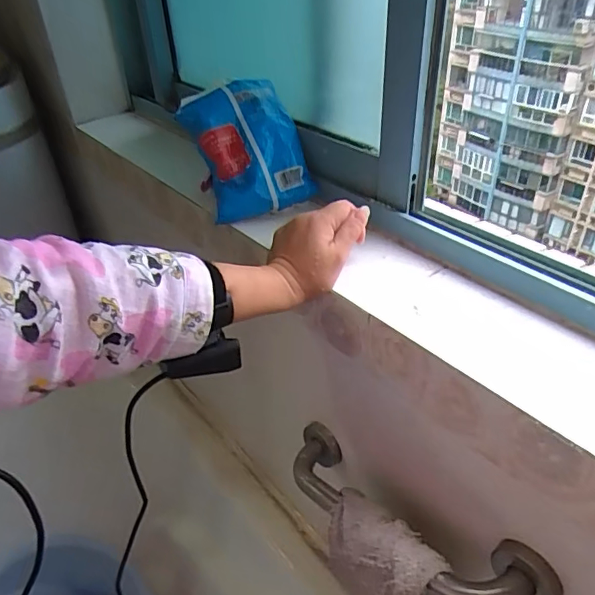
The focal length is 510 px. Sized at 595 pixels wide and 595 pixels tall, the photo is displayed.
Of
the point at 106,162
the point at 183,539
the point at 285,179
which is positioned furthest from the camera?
the point at 183,539

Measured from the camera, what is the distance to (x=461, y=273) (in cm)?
51.1

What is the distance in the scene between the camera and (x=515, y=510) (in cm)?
42.6

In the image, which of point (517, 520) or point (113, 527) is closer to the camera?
point (517, 520)

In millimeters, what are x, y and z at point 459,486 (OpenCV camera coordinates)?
(152, 177, 478)

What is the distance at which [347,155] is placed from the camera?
598 mm

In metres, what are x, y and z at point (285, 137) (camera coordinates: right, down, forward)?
(-0.015, -0.199, 0.632)

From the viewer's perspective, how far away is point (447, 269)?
0.518m

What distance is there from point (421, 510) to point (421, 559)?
0.115 metres

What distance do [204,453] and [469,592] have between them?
2.251 feet

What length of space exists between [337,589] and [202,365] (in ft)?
1.692

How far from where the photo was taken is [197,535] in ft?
3.420

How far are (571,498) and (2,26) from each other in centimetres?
123.1

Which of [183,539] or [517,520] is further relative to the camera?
[183,539]

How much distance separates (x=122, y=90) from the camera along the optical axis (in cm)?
101.2

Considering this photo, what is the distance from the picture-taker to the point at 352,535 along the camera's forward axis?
1.607 feet

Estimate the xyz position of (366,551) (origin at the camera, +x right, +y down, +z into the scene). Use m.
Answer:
(0.065, 0.237, 0.474)

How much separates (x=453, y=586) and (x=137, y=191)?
0.772m

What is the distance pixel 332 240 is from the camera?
493mm

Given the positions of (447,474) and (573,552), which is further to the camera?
(447,474)

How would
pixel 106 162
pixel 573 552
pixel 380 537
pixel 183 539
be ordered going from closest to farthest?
1. pixel 573 552
2. pixel 380 537
3. pixel 106 162
4. pixel 183 539

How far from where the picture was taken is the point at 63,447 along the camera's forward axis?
3.541 feet

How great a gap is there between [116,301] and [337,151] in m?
0.349
